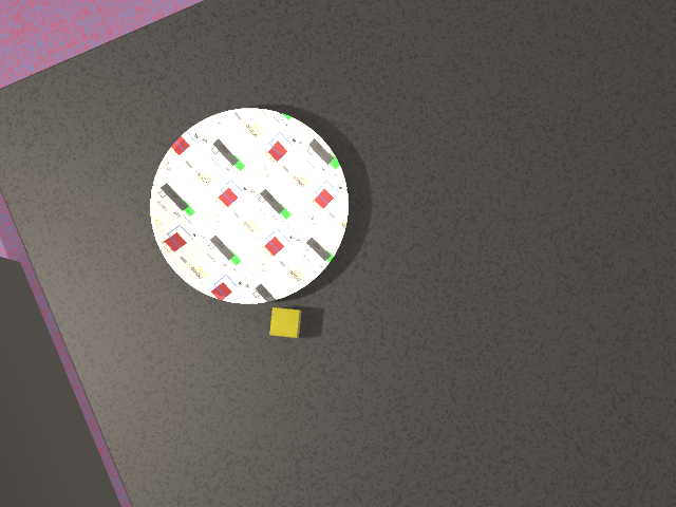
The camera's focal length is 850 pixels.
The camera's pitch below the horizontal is 84 deg.
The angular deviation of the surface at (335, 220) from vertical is 54 deg.
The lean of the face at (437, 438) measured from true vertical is 90 deg.
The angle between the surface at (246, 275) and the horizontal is 32 deg.
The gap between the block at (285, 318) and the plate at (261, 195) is 0.7 centimetres.
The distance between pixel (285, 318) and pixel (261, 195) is 14.4 centimetres.
